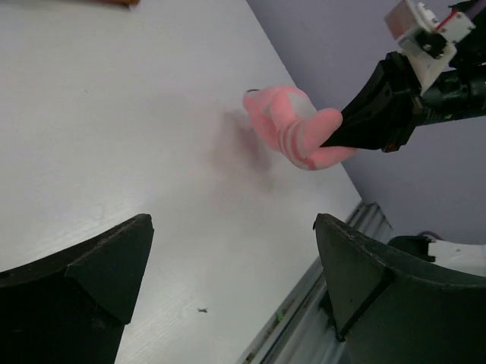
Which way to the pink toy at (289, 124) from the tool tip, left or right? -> right
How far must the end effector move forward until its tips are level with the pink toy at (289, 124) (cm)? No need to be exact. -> 22 cm
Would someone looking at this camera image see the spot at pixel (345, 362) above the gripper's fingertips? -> no
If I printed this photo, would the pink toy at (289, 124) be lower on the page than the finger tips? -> no
